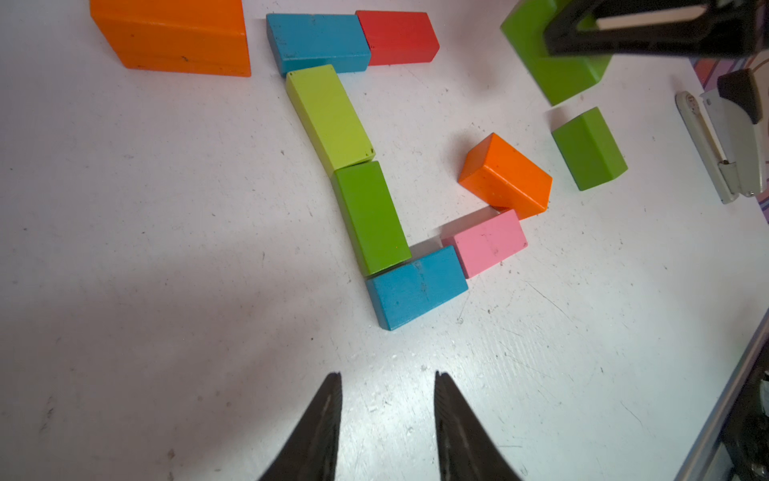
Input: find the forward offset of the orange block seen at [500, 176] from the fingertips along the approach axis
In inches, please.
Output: 4.6 inches
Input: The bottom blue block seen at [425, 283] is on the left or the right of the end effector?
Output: Right
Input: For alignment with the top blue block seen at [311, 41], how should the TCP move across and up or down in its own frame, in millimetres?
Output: Left: 45 millimetres / up: 113 millimetres
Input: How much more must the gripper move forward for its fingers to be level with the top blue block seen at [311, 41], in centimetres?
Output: 13.4 centimetres
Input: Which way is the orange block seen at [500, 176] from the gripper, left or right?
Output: Right
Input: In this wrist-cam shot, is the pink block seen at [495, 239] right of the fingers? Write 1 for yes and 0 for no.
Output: 1
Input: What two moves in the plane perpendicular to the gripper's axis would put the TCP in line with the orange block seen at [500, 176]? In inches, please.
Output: Right: 3.1 inches / up: 1.6 inches
